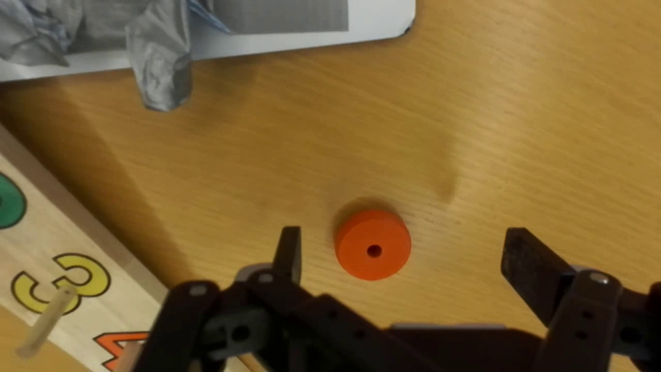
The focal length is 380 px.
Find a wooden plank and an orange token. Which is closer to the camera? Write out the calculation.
Wooden plank: at (60, 251), depth ≈ 15.4 cm
Orange token: at (373, 238), depth ≈ 18.4 cm
Comparison: 15.4 < 18.4
Closer to the camera: wooden plank
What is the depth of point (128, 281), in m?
0.164
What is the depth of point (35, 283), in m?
0.159
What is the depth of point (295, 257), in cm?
13.3
